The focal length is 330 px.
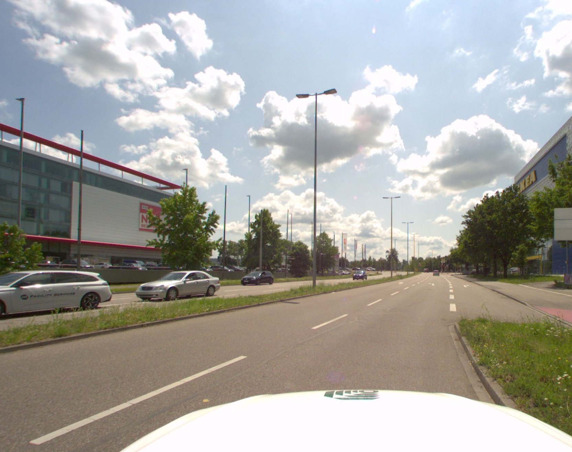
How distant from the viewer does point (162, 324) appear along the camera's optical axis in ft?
28.9

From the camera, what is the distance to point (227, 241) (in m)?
41.9

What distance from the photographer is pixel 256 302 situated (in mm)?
12902

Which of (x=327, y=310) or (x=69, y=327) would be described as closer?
(x=69, y=327)

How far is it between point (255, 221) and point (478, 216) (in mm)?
35440

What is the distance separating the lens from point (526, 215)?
44.9 meters

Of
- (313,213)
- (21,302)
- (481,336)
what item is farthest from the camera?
(313,213)

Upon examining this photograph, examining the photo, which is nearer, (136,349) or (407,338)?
(136,349)

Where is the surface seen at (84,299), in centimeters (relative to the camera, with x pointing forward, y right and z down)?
(1324, -705, 269)

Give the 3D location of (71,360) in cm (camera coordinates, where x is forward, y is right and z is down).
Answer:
(569, -327, 210)

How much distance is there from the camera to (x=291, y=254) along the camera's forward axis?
62.7 metres

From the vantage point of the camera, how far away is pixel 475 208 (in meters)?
52.3

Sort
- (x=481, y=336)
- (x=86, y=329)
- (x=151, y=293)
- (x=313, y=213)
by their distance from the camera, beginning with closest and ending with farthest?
(x=481, y=336) → (x=86, y=329) → (x=151, y=293) → (x=313, y=213)

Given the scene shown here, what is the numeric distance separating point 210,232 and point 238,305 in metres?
27.8

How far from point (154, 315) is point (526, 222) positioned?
181 feet

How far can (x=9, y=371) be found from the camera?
5.16 m

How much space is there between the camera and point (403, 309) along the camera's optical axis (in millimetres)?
12083

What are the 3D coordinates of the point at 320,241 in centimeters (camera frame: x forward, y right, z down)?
(7396, 809, 352)

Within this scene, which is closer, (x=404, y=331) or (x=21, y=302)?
(x=404, y=331)

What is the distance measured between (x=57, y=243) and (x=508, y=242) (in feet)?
296

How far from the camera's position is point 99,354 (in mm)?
6058

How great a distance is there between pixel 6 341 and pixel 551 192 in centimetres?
4023

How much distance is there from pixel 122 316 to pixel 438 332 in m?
7.88
